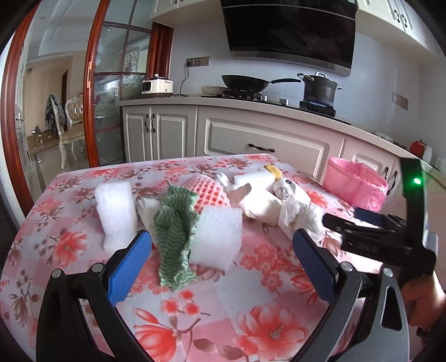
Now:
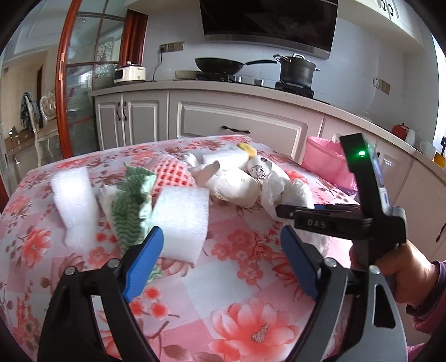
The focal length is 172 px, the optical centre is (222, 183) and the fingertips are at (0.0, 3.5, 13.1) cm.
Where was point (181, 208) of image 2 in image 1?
[219, 225]
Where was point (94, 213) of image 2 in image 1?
[134, 222]
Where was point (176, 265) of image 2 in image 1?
[209, 272]
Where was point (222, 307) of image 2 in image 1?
[246, 308]
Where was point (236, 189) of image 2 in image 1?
[263, 208]
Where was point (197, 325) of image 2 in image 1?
[225, 322]
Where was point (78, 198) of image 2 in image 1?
[121, 209]
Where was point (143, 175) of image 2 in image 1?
[187, 195]
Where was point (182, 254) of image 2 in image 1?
[216, 262]
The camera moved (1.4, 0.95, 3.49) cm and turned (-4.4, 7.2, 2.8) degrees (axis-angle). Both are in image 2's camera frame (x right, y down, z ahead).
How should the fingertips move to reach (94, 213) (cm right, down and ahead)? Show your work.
Match in image 1: (134, 222)
Lens distortion: too large to triangulate
Depth ≈ 18.3 cm
Right of the camera ≈ -17.2 cm
Down from the camera ≈ 4.0 cm
Offset = (right, down, depth) − fingertips = (-17.2, 4.0, 18.3) − (0.0, 3.5, 13.1) = (-17.2, 0.5, 5.2) cm
Between the fingers? no
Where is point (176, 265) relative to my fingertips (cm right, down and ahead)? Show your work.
Match in image 1: (209, 272)
Lens distortion: too large to triangulate
Depth ≈ 17.0 cm
Right of the camera ≈ -5.1 cm
Down from the camera ≈ 9.1 cm
Offset = (right, down, depth) − fingertips = (-5.1, 9.1, 17.0) − (0.0, 3.5, 13.1) = (-5.1, 5.6, 3.9) cm
Between the fingers? no
